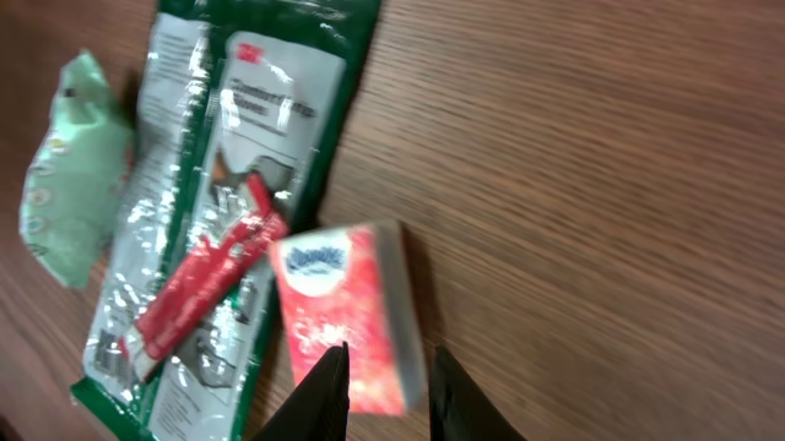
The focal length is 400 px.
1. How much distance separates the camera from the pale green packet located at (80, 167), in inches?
Approx. 8.3 in
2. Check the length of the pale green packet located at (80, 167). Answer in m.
Approx. 0.115 m
